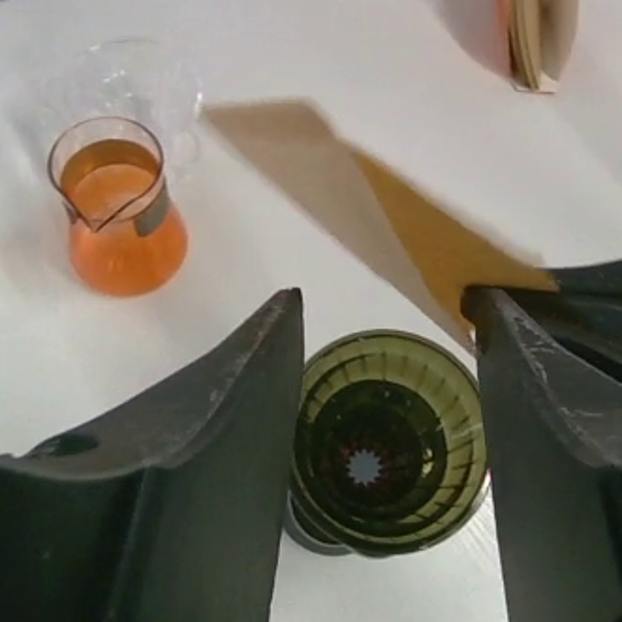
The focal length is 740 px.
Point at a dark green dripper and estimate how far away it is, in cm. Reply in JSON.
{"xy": [388, 442], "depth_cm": 41.7}
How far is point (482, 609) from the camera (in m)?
0.510
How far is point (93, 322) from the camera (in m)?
0.555
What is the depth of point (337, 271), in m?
0.612
